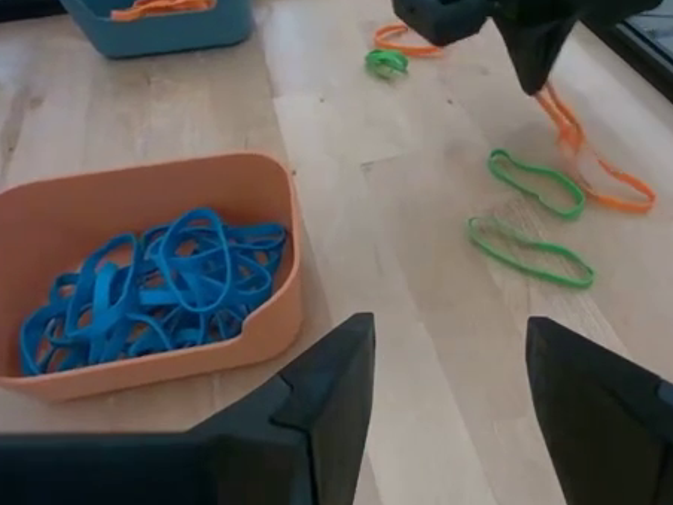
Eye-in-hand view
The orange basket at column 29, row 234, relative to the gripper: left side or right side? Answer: left
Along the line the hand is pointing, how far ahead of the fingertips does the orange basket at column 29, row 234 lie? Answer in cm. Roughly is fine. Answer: 14
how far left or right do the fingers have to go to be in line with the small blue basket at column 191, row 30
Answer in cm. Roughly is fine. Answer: left by 20
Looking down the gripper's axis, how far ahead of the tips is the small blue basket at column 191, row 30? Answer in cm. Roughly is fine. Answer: 36
